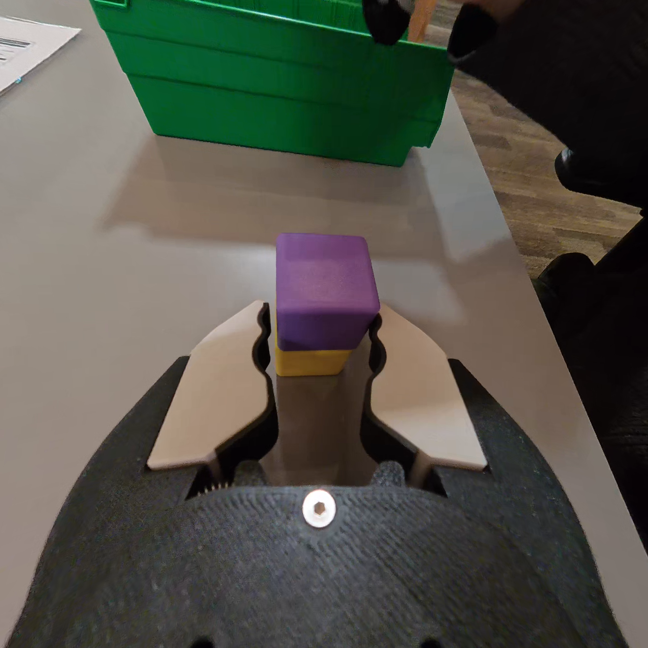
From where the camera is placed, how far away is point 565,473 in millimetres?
168

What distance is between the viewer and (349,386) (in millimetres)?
177

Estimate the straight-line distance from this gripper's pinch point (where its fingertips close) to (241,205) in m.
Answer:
0.158

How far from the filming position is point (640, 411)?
0.635 ft

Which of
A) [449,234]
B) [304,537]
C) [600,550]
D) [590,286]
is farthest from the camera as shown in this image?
[590,286]

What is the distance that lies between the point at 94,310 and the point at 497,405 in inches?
8.88

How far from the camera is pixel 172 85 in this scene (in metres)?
0.237

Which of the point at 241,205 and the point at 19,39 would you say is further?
the point at 19,39

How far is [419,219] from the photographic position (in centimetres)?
27.0

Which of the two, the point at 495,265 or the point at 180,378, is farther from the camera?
the point at 495,265

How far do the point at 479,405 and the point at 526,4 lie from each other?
25.1 cm

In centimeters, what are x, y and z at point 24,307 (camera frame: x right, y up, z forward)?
(-19.0, 1.0, 17.3)

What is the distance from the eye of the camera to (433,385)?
0.081 m

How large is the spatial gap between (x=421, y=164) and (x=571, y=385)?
27.0 cm

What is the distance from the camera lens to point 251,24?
0.201 metres

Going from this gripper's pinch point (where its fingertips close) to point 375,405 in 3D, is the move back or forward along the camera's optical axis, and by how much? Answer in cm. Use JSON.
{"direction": "back", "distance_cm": 6.9}

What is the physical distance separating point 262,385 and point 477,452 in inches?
2.29

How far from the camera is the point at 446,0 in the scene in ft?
11.093

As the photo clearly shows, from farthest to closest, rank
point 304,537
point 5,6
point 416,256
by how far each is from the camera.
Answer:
point 5,6, point 416,256, point 304,537

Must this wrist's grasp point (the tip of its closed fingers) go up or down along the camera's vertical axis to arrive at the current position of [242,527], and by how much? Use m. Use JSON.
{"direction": "down", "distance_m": 0.045}

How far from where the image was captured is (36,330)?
0.548 ft

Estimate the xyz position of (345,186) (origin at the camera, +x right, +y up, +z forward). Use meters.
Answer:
(0.022, 0.142, 0.280)

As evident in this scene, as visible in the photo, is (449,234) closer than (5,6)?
Yes

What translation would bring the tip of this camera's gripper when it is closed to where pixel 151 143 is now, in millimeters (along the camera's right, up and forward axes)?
(-171, 170, 126)

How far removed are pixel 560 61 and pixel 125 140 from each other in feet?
1.200

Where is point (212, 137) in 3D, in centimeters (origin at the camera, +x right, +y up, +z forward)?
(-11.4, 19.1, 27.9)
